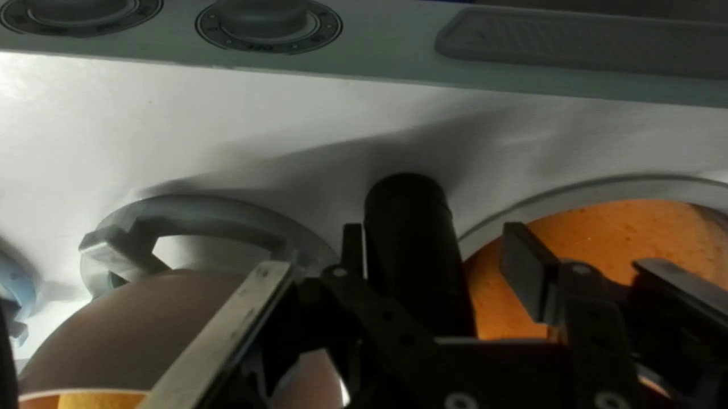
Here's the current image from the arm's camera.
### the spot at pixel x=708, y=204 further from lens than the spot at pixel x=426, y=95
Options: Yes | No
Yes

### Along the viewing direction, how far away is the black bottle located at x=406, y=227?
Options: 14.7 centimeters | 7.7 centimeters | 4.1 centimeters
14.7 centimeters

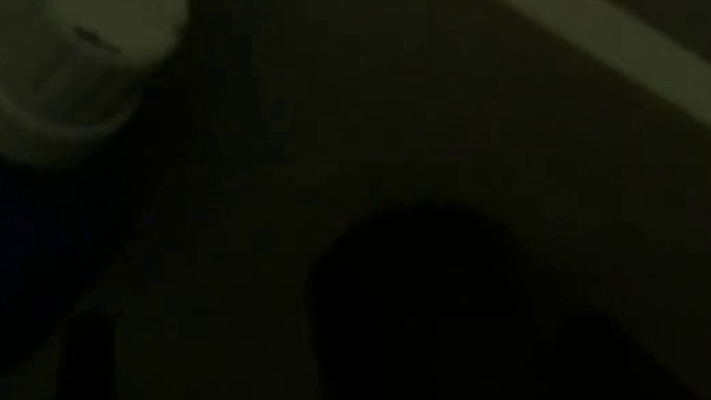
### Along the viewing direction, how far away is the spot at pixel x=594, y=162?
Options: 9.0 centimeters | 5.6 centimeters | 3.5 centimeters | 14.6 centimeters
14.6 centimeters

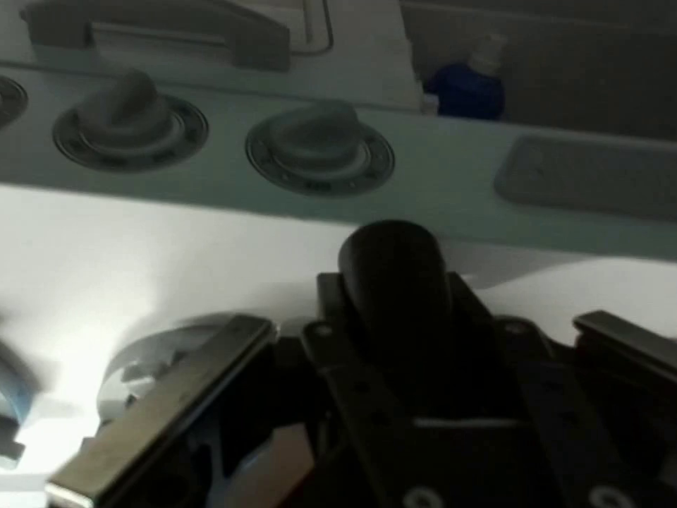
### Along the viewing direction, how far away is the black bottle located at x=391, y=257?
Options: 5.1 centimeters | 15.3 centimeters | 26.5 centimeters | 8.8 centimeters
15.3 centimeters

